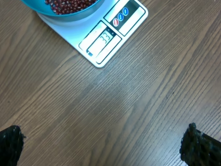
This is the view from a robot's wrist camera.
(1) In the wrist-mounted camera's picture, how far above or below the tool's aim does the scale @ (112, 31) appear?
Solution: Up 0.5 cm
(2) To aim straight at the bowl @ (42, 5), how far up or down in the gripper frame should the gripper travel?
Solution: Up 5.3 cm
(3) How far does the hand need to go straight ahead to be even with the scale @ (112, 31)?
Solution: 26.0 cm
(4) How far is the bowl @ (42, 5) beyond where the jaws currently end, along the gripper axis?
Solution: 26.1 cm
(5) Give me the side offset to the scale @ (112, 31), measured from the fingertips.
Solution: Right 1.4 cm
